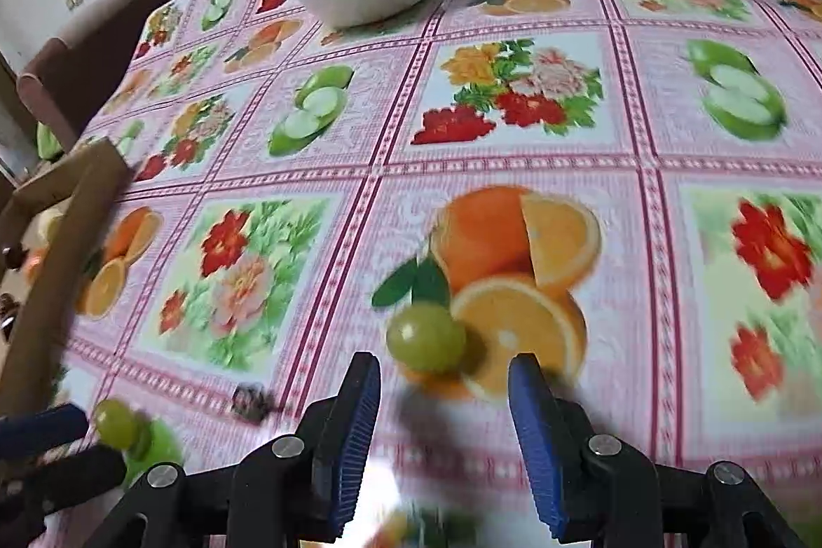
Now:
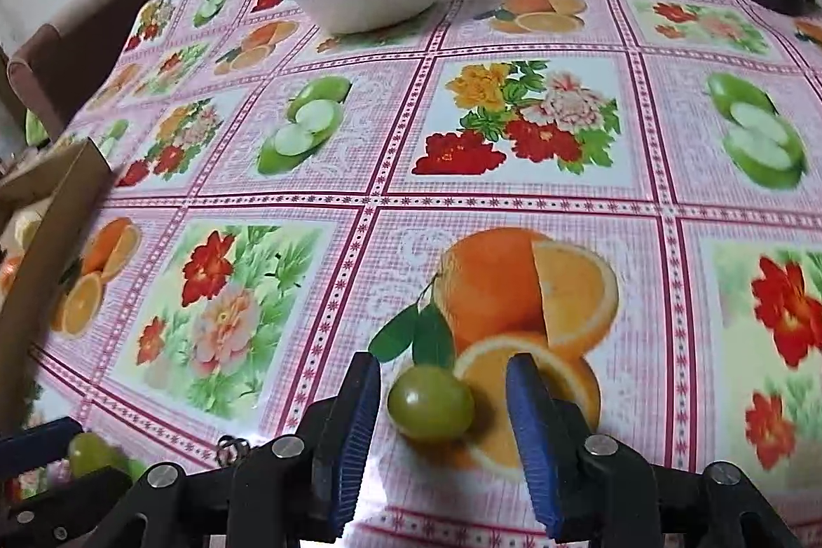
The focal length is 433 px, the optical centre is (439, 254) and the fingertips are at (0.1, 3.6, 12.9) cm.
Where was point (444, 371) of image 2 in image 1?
[440, 309]
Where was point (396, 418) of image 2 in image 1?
[396, 355]
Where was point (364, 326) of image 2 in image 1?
[368, 279]
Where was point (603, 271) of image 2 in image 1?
[587, 219]
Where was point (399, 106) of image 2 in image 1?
[397, 87]
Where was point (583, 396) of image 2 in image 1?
[569, 329]
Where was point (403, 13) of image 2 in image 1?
[400, 5]
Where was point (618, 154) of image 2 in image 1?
[600, 116]
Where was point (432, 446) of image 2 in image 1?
[429, 378]
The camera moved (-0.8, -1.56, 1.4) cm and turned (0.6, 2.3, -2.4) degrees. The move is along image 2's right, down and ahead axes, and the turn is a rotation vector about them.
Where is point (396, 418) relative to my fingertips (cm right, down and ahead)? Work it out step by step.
Same point in image 1: (396, 355)
Lens distortion: too large to triangulate
Depth ~ 11.8 cm
Right of the camera ~ -1.2 cm
Down from the camera ~ 4.7 cm
Offset = (right, down, depth) - fingertips = (-1.2, 4.7, 11.8) - (0.1, 3.6, 12.9) = (-1.3, 1.1, -1.1) cm
Between the fingers? yes
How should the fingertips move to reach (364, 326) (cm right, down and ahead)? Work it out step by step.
Same point in image 1: (368, 279)
Lens distortion: small
Corrected for the turn = (368, 279) rotated by (-0.6, -2.3, 2.4) degrees = (349, 280)
Shift in y = 280 - 326 = -46 px
Pixels from centre = 280 - 254 = 26 px
Depth = (focal length * move down - pixels from centre * move ahead) / shift = (433 * (-1.56) - 26 * 1.4) / (-46) = (-675.48 - 36.4) / (-46) = -711.88 / (-46) = 15.5 cm
Right of the camera = (x - centre x) * depth / focal length = (364 - 439) * 15.5 / 433 = -2.7 cm
Down from the camera = (y - centre y) * depth / focal length = (326 - 254) * 15.5 / 433 = 2.6 cm
Offset = (right, down, depth) - fingertips = (-2.7, 2.6, 15.5) - (0.1, 3.6, 12.9) = (-2.8, -1.0, 2.6) cm
Between the fingers? no
